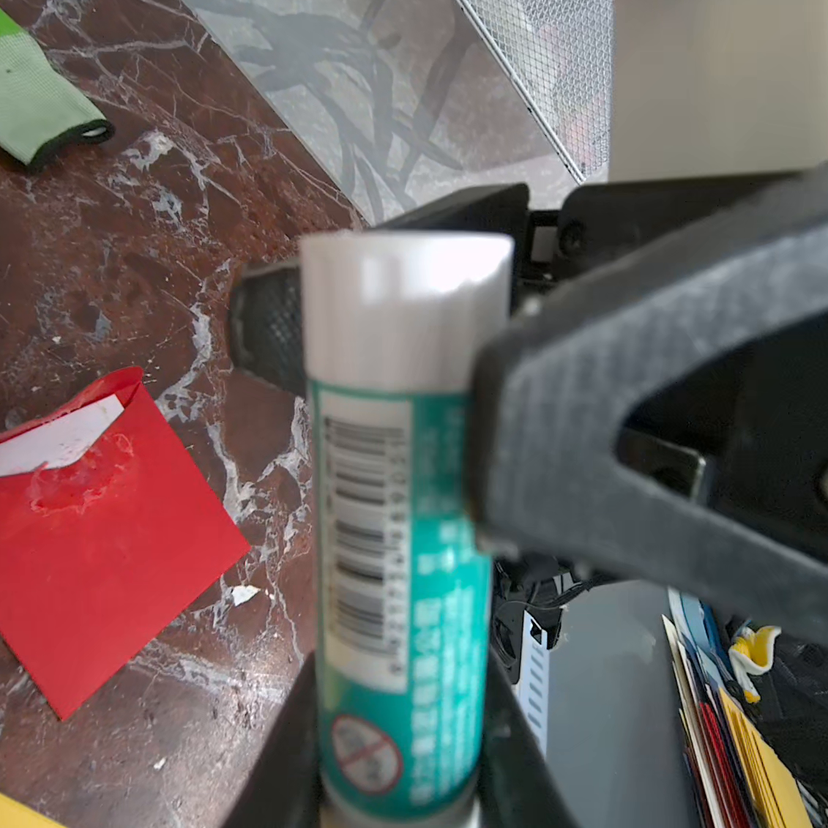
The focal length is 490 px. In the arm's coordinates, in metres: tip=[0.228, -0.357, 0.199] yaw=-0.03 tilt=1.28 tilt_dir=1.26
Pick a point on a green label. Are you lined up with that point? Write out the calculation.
Green label: pixel (427, 618)
Spot straight below the gripper: (88, 762)
Gap right in the picture ≈ -0.034 m (measured parallel to the ground, though from here the point appears right of the landing spot)
Gap up in the picture ≈ -0.007 m (measured parallel to the ground, though from here the point appears above the landing spot)
Picture right, in the arm's axes = (cos(yaw), sin(yaw)) = (cos(-0.03), sin(-0.03)) = (1.000, -0.030)
Picture up, in the arm's axes = (-sin(yaw), cos(yaw)) = (0.030, 1.000)
Move = gap right × picture right + gap up × picture up = -0.034 × (1.000, -0.030) + (-0.007) × (0.030, 1.000) = (-0.034, -0.006) m
Goal = tip + move = (0.228, -0.357) + (-0.034, -0.006) = (0.194, -0.363) m
Distance to move = √((-0.034)² + (-0.006)²) = 0.035 m
Lined up (within 0.02 m)? 0.035 ≥ 0.02, so no
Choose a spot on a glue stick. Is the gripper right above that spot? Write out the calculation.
Glue stick: pixel (378, 682)
Spot straight below the gripper: (88, 762)
Gap right in the picture ≈ -0.034 m (measured parallel to the ground, though from here the point appears right of the landing spot)
Gap up in the picture ≈ -0.011 m (measured parallel to the ground, though from here the point appears above the landing spot)
Picture right, in the arm's axes = (cos(yaw), sin(yaw)) = (cos(-0.03), sin(-0.03)) = (1.000, -0.030)
Picture up, in the arm's axes = (-sin(yaw), cos(yaw)) = (0.030, 1.000)
Move = gap right × picture right + gap up × picture up = -0.034 × (1.000, -0.030) + (-0.011) × (0.030, 1.000) = (-0.034, -0.010) m
Goal = tip + move = (0.228, -0.357) + (-0.034, -0.010) = (0.194, -0.367) m
Distance to move = √((-0.034)² + (-0.010)²) = 0.035 m
Lined up (within 0.02 m)? 0.035 ≥ 0.02, so no
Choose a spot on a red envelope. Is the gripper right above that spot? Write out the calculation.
Red envelope: pixel (86, 548)
Spot straight below the gripper: (88, 762)
Gap right in the picture ≈ -0.032 m
Gap up in the picture ≈ 0.074 m
Picture right, in the arm's axes = (cos(yaw), sin(yaw)) = (cos(-0.03), sin(-0.03)) = (1.000, -0.030)
Picture up, in the arm's axes = (-sin(yaw), cos(yaw)) = (0.030, 1.000)
Move = gap right × picture right + gap up × picture up = -0.032 × (1.000, -0.030) + 0.074 × (0.030, 1.000) = (-0.030, 0.075) m
Goal = tip + move = (0.228, -0.357) + (-0.030, 0.075) = (0.198, -0.282) m
Distance to move = √((-0.030)² + 0.075²) = 0.081 m
Lined up (within 0.02 m)? 0.081 ≥ 0.02, so no
